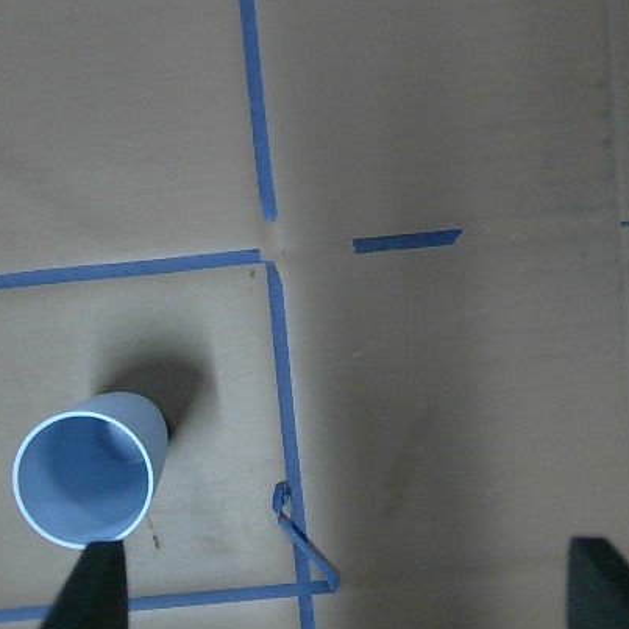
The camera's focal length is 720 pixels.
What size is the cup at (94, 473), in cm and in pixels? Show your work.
Real size: about 9.3 cm
Endpoints: (21, 508), (168, 439)
Apparent size = sqrt((168 - 21)^2 + (508 - 439)^2) = 162 px
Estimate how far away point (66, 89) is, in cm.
48.5
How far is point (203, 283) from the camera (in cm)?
49.6
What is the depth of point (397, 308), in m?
0.495
